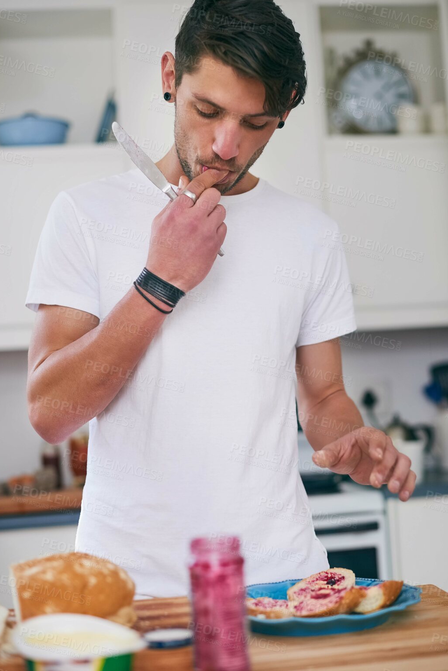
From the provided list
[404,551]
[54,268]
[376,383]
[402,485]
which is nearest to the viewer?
[402,485]

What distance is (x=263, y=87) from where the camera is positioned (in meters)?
1.08

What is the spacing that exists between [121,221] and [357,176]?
5.37 ft

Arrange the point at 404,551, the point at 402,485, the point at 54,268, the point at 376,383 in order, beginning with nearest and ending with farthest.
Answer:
the point at 402,485
the point at 54,268
the point at 404,551
the point at 376,383

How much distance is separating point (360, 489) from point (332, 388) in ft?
4.17

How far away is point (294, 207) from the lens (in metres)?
1.30

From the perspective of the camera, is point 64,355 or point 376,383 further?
point 376,383

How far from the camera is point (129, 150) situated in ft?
3.50

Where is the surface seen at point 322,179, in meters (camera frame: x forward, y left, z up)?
(2.61, -0.36, 0.57)

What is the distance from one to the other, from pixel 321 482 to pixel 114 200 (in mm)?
1488

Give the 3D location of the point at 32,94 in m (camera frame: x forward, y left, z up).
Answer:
(2.80, 0.75, 0.94)

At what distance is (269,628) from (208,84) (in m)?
0.75

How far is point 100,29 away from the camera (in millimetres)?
2739

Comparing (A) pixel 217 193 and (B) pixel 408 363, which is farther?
(B) pixel 408 363

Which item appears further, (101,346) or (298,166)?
(298,166)

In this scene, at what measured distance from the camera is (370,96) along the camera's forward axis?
279cm

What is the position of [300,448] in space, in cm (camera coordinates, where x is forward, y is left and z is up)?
(253, -27, -39)

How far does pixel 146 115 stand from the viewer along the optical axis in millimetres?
2508

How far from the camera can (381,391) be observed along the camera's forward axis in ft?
9.63

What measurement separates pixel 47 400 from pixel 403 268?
1910mm

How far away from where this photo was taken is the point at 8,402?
9.18 ft

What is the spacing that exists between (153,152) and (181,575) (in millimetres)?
1758

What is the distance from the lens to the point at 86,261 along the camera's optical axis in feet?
3.66
